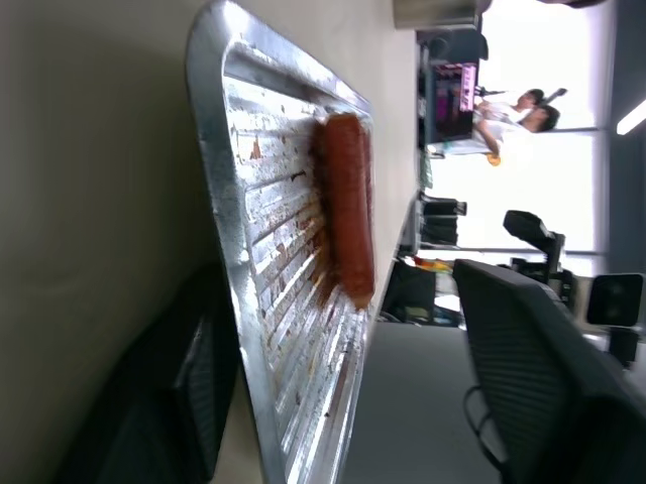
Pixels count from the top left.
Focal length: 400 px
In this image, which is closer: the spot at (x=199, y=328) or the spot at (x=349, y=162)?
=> The spot at (x=199, y=328).
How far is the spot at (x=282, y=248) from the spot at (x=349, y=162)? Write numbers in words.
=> Five centimetres.
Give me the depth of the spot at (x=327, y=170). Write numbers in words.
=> Fifteen centimetres.
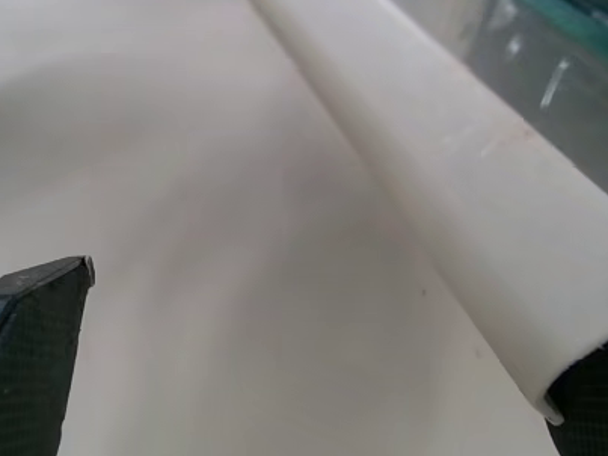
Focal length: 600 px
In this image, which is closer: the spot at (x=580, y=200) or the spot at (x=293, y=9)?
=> The spot at (x=580, y=200).
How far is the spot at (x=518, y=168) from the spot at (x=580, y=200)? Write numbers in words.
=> One centimetre.
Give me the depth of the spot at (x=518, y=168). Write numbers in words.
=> Nine centimetres.
